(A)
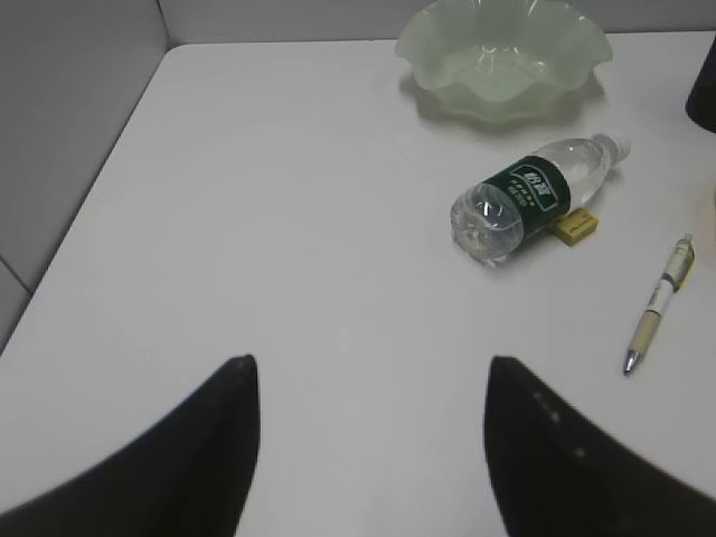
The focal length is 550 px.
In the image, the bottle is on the right.
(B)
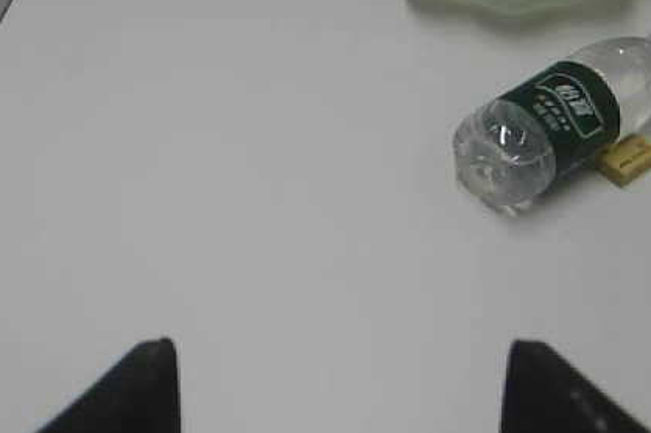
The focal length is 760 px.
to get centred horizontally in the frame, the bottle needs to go left.
